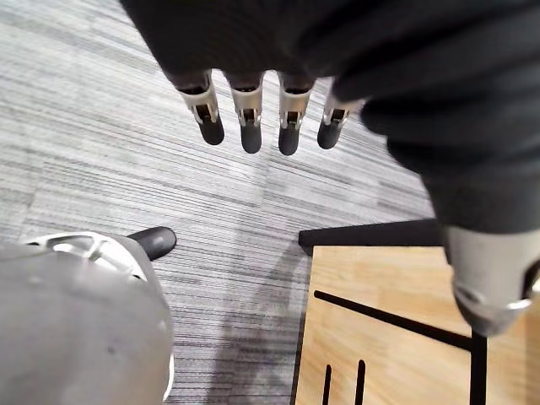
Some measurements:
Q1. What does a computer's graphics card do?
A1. It processes and produces the images shown on the screen.

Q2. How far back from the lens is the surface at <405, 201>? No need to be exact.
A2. approx. 41 inches

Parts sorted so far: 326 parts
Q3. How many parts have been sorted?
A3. 326 parts

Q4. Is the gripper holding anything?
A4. No, the fingers don't appear to be holding anything.

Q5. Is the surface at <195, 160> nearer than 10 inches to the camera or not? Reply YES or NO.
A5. NO

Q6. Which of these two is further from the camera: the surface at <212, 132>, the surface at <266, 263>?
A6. the surface at <266, 263>

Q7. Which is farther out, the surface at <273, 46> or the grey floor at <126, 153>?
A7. the grey floor at <126, 153>

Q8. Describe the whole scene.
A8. A black robotic hand with metal-jointed, dark-tipped fingers reaches in from the top and right of the view. Below it is a grey, streaked floor, with a light wooden surface marked by black lines at the lower right. A rounded grey object, with a white frame and a black tip beside it, fills the lower left.

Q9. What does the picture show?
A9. It shows a black robotic hand above a grey floor, near a wooden board with black lines and a rounded grey object.

